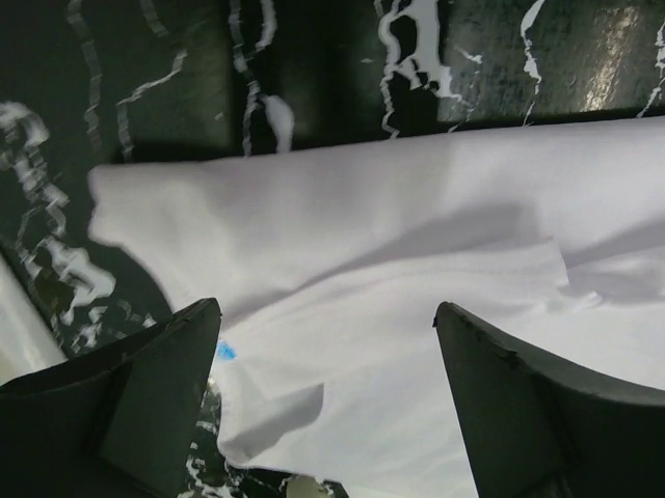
Measured at the fingertips, my distance to the white cloth located at (328, 251) is 5 centimetres.
